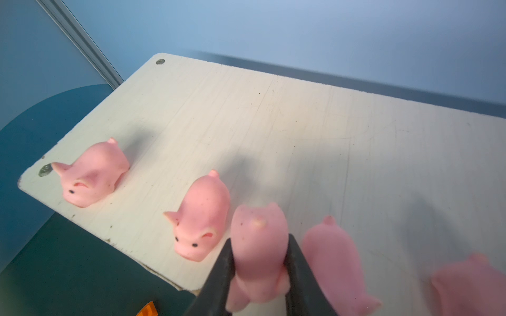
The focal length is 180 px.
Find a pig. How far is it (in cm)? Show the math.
Location: (90, 178)
Opposite edges: (84, 152), (103, 197)
Size in pixels = √((103 − 84)² + (197 − 152)²) = 49 px
Real size ≈ 3.5 cm
Distance from the camera = focal length × real size ÷ size in pixels = 180 × 3.5 ÷ 49 = 12.9 cm
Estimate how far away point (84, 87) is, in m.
0.54
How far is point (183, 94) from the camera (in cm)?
20.0
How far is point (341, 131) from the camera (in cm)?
15.8
